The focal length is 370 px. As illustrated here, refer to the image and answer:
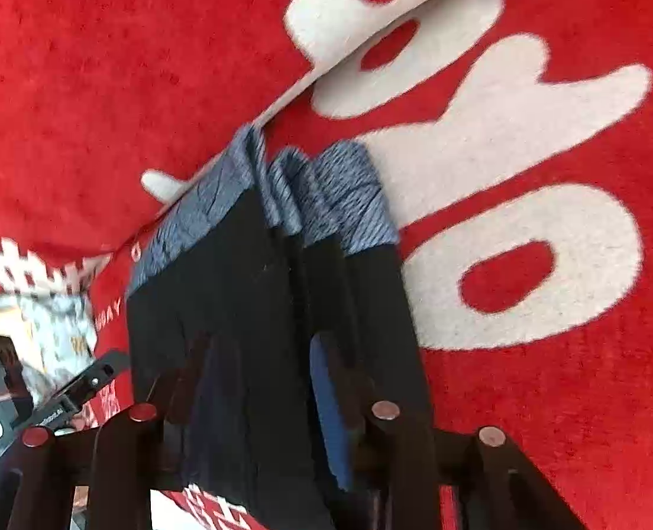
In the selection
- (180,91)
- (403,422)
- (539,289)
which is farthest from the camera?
(180,91)

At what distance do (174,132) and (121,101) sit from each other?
1.77 inches

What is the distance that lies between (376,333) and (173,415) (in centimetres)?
8.6

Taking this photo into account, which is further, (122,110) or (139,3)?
(122,110)

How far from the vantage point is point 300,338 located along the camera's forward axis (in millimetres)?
150

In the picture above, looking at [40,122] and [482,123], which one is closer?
[482,123]

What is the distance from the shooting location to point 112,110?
0.669 feet

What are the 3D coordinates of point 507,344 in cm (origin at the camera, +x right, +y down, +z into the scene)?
(7.5, 3.2, 13.4)

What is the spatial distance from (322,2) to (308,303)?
140mm

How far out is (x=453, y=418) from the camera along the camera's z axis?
14.9cm

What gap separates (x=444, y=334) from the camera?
0.505ft

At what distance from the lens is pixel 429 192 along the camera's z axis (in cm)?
15.9

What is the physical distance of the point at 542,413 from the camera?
0.122 m

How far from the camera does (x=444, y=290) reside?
154 mm

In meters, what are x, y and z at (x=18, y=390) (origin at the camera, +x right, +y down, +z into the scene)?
(-0.257, 0.115, 0.216)

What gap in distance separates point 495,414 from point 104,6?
0.280 m

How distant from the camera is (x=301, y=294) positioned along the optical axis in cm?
15.3
